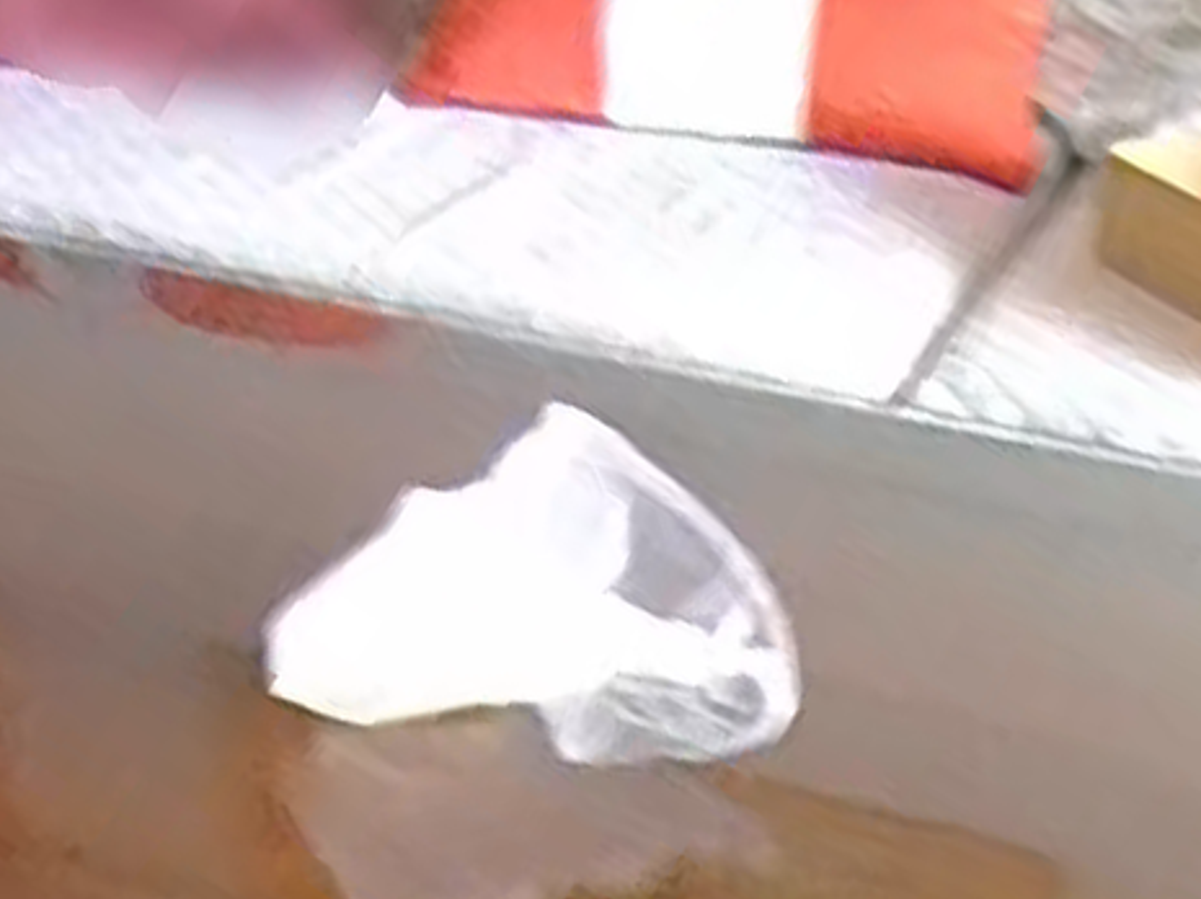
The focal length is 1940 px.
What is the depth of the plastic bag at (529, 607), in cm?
74.1
